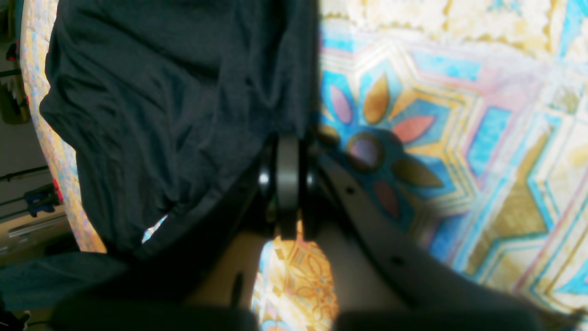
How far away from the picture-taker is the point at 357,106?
4.22 inches

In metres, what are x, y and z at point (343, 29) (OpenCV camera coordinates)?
(0.020, -0.056, 0.104)

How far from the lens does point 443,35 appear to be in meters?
0.083

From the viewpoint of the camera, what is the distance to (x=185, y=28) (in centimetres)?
15.2

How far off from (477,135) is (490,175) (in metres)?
0.014

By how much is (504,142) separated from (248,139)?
4.16 inches

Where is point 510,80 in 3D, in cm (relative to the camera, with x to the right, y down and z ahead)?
(6.5, -2.6, 7.5)

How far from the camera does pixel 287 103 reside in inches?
4.56

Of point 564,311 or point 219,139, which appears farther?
point 219,139

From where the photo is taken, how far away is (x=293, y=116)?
115mm

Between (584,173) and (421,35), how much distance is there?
0.063 meters

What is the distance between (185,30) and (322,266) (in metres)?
0.161

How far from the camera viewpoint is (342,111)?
112 mm

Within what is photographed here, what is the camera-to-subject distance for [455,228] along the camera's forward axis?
92 millimetres

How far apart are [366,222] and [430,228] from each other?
0.152 ft

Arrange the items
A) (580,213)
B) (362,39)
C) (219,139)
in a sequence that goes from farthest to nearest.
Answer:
(219,139) → (362,39) → (580,213)

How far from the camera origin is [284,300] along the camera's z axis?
166 millimetres

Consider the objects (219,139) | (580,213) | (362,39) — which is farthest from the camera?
(219,139)

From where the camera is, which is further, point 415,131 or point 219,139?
point 219,139

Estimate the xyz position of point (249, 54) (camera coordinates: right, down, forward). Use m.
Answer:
(-0.021, -0.052, 0.119)

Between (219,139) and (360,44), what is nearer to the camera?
(360,44)

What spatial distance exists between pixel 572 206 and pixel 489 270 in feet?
0.105

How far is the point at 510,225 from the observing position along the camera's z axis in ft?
0.267
